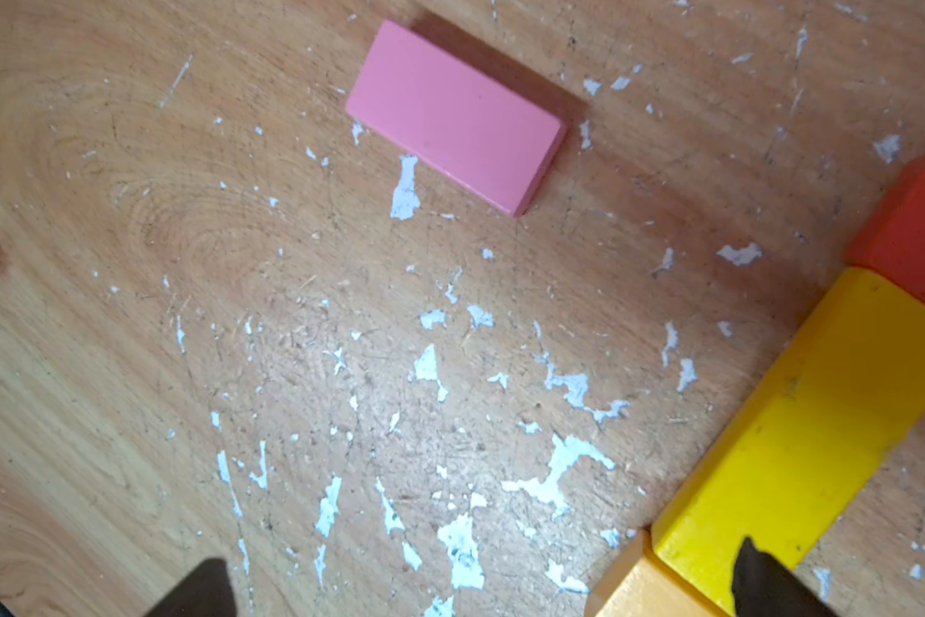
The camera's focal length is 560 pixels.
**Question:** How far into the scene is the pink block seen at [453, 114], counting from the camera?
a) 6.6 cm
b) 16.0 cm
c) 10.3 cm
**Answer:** b

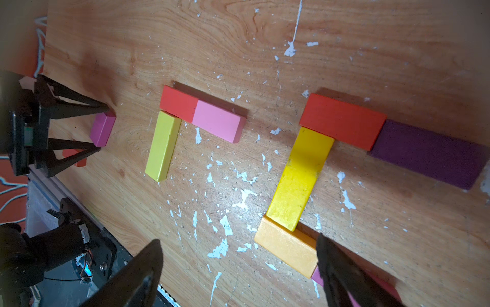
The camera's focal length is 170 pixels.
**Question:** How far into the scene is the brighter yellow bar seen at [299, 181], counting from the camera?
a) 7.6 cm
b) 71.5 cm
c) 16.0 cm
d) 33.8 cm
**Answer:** c

